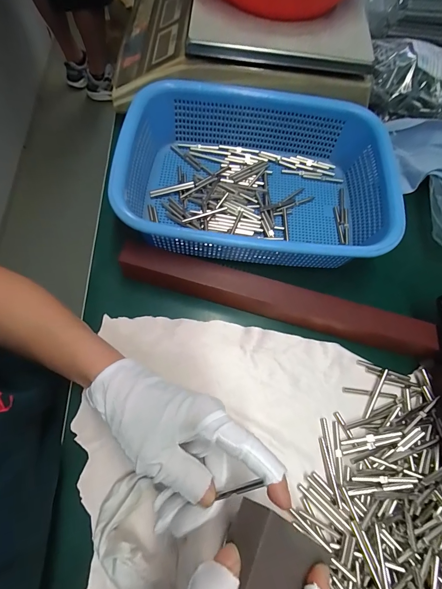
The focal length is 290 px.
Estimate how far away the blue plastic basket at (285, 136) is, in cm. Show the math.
Opposite edges: (112, 161), (404, 198)
True size ~ 33.4 cm
Apparent size = sqrt((404 - 112)**2 + (198 - 161)**2) = 294 px
Distance = focal length * true size / apparent size = 290 * 33.4 / 294 = 32.9 cm
